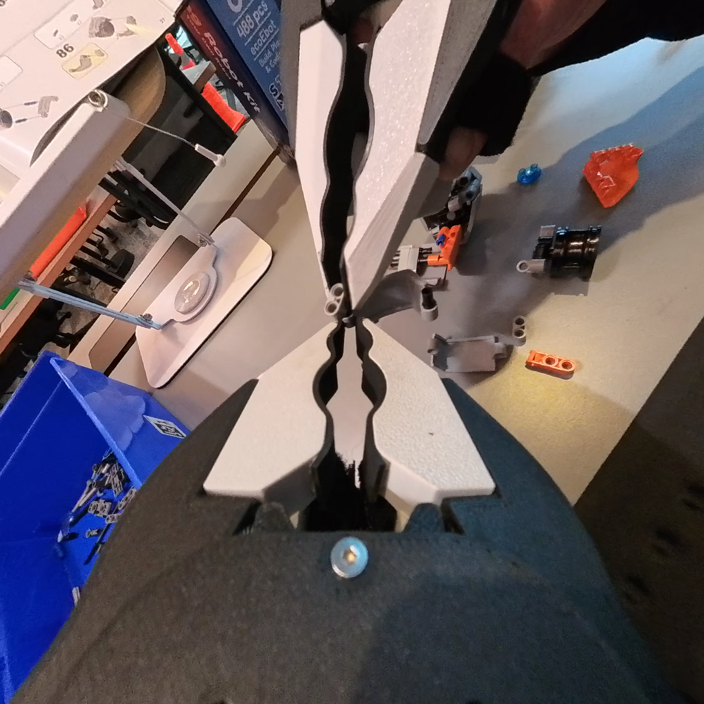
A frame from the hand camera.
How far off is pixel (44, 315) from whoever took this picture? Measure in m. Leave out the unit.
1.42
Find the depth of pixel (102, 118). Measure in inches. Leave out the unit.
9
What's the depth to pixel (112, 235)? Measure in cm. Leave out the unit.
331
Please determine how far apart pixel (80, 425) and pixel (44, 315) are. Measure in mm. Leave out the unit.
1632
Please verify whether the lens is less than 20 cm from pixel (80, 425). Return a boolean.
False
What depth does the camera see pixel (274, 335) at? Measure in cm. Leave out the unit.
30
